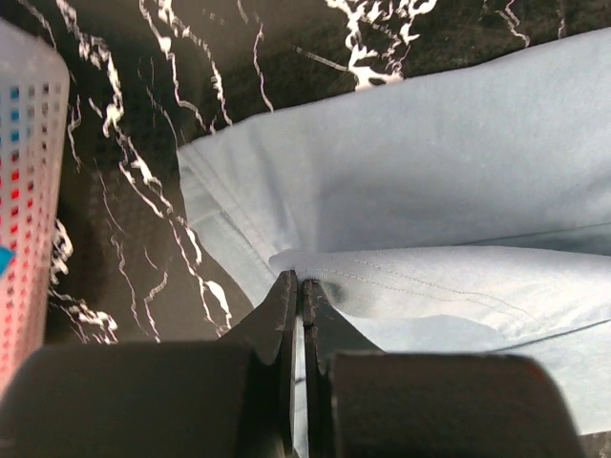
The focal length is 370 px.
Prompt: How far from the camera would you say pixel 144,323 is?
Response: 0.289 m

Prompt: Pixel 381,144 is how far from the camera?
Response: 0.216 m

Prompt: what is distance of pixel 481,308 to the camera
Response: 0.224 m

